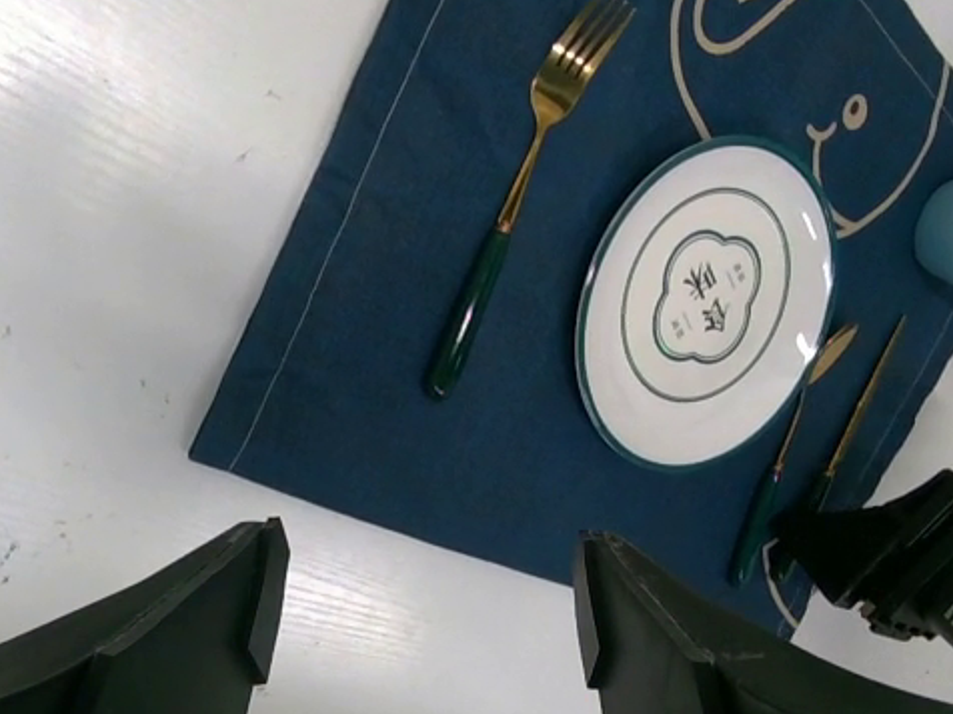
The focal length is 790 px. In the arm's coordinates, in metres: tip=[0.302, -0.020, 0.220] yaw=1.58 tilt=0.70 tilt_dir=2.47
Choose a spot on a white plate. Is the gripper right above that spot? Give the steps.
White plate: at (703, 319)
Going straight down, the gripper lands at: (208, 339)
Error right in the picture ≈ 0.265 m
Error up in the picture ≈ -0.011 m (measured in the arm's xy plane; from this camera angle, the point appears above the landing spot)
Picture right, in the arm's axes = (cos(yaw), sin(yaw)) = (cos(1.58), sin(1.58)) = (-0.009, 1.000)
Picture up, in the arm's axes = (-sin(yaw), cos(yaw)) = (-1.000, -0.009)
Move = error right × picture right + error up × picture up = 0.265 × (-0.009, 1.000) + (-0.011) × (-1.000, -0.009) = (0.009, 0.265) m
Goal = tip + move = (0.302, -0.020) + (0.009, 0.265) = (0.311, 0.245) m
Length of the move = √(0.009² + 0.265²) = 0.265 m
Lined up (within 0.02 m)? 0.265 ≥ 0.02, so no
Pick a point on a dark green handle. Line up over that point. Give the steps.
Dark green handle: at (471, 305)
Going straight down, the gripper lands at: (208, 339)
Error right in the picture ≈ 0.118 m
Error up in the picture ≈ 0.007 m
Picture right, in the arm's axes = (cos(yaw), sin(yaw)) = (cos(1.58), sin(1.58)) = (-0.009, 1.000)
Picture up, in the arm's axes = (-sin(yaw), cos(yaw)) = (-1.000, -0.009)
Move = error right × picture right + error up × picture up = 0.118 × (-0.009, 1.000) + 0.007 × (-1.000, -0.009) = (-0.008, 0.118) m
Goal = tip + move = (0.302, -0.020) + (-0.008, 0.118) = (0.294, 0.098) m
Length of the move = √((-0.008)² + 0.118²) = 0.118 m
Lined up already (within 0.02 m)? 0.118 ≥ 0.02, so no
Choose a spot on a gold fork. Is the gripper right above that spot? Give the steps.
Gold fork: at (591, 35)
Going straight down, the gripper lands at: (208, 339)
Error right in the picture ≈ 0.176 m
Error up in the picture ≈ 0.122 m
Picture right, in the arm's axes = (cos(yaw), sin(yaw)) = (cos(1.58), sin(1.58)) = (-0.009, 1.000)
Picture up, in the arm's axes = (-sin(yaw), cos(yaw)) = (-1.000, -0.009)
Move = error right × picture right + error up × picture up = 0.176 × (-0.009, 1.000) + 0.122 × (-1.000, -0.009) = (-0.124, 0.175) m
Goal = tip + move = (0.302, -0.020) + (-0.124, 0.175) = (0.178, 0.155) m
Length of the move = √((-0.124)² + 0.175²) = 0.214 m
Lined up (within 0.02 m)? 0.214 ≥ 0.02, so no
